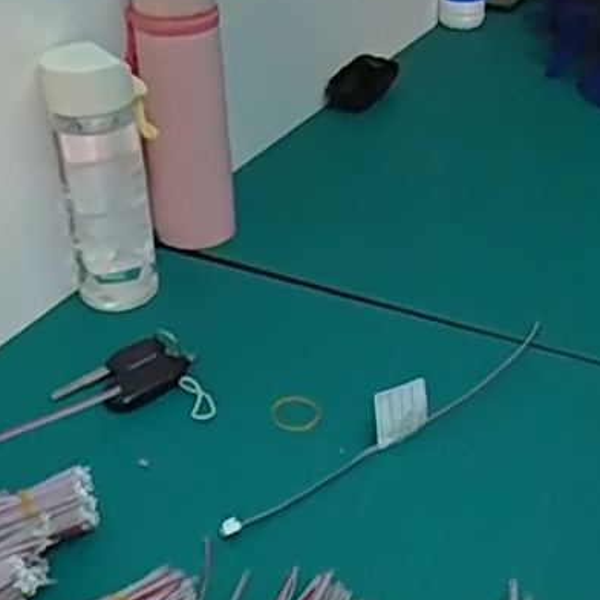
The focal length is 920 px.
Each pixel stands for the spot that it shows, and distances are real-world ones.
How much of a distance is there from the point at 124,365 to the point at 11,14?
23.9 centimetres

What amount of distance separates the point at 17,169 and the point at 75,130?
4.7 cm

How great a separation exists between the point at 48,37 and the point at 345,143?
1.504 feet

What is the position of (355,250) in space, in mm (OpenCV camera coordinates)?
(69, -61, 1127)

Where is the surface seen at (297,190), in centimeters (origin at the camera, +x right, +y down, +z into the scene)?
(-0.3, -13.3, 110.9)

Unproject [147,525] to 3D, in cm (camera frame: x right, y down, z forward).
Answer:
(-8.8, 13.0, 53.8)

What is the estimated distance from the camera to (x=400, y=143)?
3.204ft

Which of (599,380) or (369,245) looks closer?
(599,380)

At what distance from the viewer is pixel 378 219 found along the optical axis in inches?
42.11

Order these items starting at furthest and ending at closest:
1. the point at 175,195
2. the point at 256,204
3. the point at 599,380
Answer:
the point at 256,204
the point at 175,195
the point at 599,380

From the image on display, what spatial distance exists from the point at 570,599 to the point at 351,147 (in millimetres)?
540

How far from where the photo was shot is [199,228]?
0.763m

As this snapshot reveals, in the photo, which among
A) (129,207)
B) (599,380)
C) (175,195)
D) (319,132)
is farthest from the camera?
(319,132)

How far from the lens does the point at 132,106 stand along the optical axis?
0.641 meters

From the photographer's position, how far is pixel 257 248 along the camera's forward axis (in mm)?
1198

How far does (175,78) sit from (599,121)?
0.503 metres

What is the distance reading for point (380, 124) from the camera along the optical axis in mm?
987

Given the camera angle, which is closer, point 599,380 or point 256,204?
point 599,380

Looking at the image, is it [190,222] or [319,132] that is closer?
[190,222]

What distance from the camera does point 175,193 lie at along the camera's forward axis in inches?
29.52

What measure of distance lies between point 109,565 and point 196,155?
344 millimetres

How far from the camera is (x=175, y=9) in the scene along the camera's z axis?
67.5 centimetres

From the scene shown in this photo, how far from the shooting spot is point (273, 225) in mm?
1161
